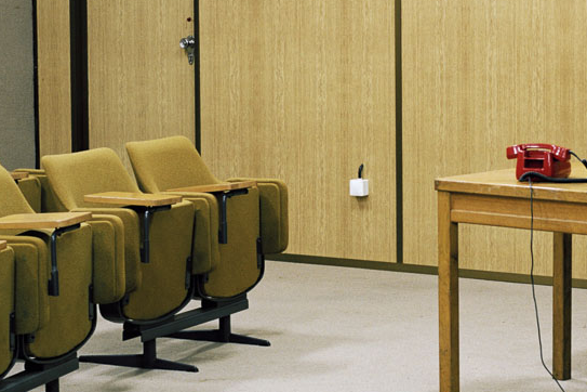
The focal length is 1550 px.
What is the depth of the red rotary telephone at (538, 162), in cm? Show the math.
Edges: (506, 157), (571, 155)
Actual size parallel to the image plane ≈ 24.0 cm
Size in pixels = √((571 - 506)² + (157 - 155)²) = 65 px
Depth = focal length · actual size / size in pixels = 1550 · 24.0 / 65 = 572.3 cm
